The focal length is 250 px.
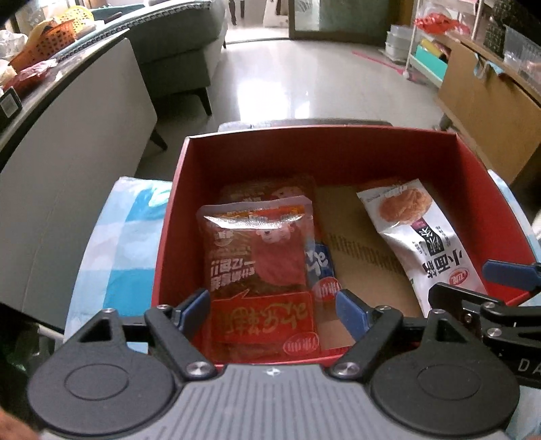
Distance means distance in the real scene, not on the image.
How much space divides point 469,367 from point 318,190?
0.216m

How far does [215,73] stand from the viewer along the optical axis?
100.9 cm

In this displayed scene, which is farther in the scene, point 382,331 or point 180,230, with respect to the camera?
point 180,230

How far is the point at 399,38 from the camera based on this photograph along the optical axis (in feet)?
3.122

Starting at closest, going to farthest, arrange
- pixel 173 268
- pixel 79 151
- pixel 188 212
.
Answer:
pixel 173 268 < pixel 188 212 < pixel 79 151

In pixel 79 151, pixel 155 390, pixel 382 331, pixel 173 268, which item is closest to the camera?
pixel 155 390

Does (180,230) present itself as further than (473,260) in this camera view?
No

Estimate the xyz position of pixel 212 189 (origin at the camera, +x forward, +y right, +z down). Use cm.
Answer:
(23.9, -5.8, -4.5)

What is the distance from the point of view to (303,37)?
1.257 metres

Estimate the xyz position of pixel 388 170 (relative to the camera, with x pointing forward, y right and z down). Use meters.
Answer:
(0.238, 0.122, -0.067)

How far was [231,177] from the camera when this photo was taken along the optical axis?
0.769 feet

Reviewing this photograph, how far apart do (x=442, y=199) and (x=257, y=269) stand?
22.5cm

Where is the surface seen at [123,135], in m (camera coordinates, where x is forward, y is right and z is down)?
(0.444, -0.320, -0.213)

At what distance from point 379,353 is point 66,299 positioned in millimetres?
390

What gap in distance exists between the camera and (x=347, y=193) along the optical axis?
242 millimetres

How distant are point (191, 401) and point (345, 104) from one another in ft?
3.134

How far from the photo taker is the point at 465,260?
0.518 ft

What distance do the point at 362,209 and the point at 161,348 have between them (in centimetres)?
21.0

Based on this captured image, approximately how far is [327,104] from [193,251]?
32.75 inches

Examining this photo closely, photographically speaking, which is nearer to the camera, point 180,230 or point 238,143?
point 180,230

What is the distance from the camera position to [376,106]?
0.799 meters

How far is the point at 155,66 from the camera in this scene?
0.555 meters

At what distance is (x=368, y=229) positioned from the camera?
218 mm
